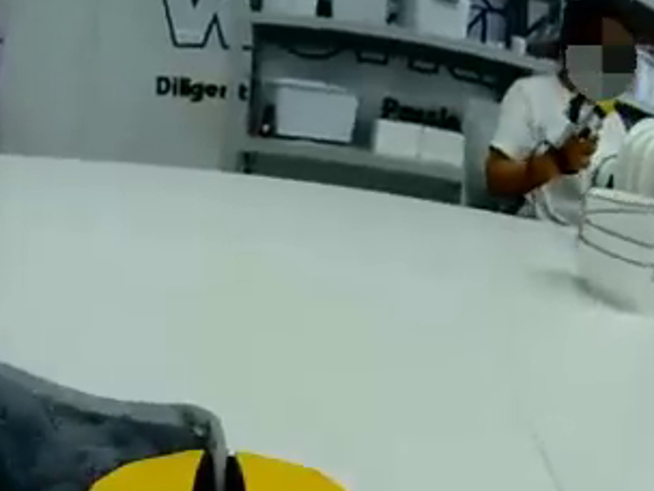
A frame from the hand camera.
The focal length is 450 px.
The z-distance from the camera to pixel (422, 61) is 239 cm.
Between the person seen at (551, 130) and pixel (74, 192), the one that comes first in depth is pixel (74, 192).
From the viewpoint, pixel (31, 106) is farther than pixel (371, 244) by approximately 164 cm.
